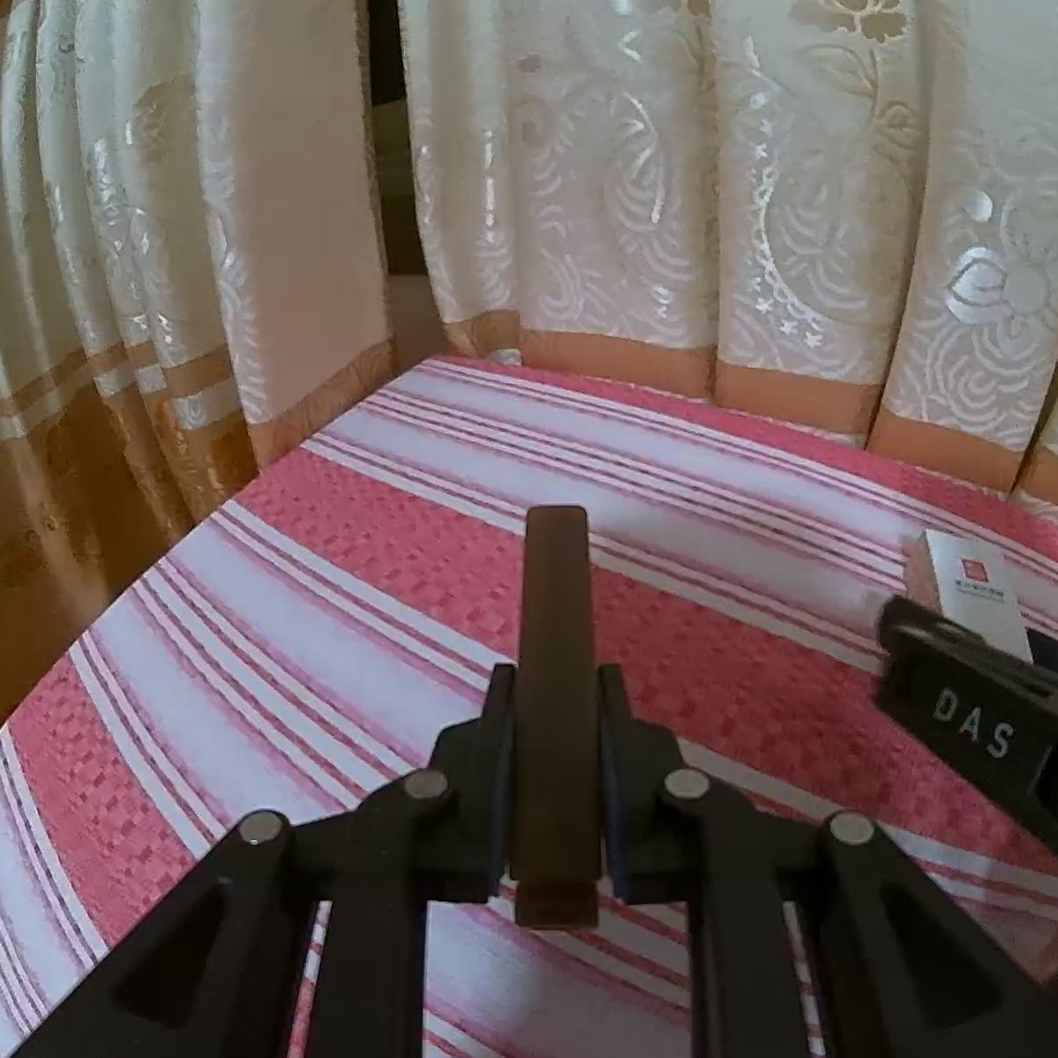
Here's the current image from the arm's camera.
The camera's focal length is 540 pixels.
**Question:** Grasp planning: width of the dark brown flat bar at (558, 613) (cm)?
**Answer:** 1.6 cm.

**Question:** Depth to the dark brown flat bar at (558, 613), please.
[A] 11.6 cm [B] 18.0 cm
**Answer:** A

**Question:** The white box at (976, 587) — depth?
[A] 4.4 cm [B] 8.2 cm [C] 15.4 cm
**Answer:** C

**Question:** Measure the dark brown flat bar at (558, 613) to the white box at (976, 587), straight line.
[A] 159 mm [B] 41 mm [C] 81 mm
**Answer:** A

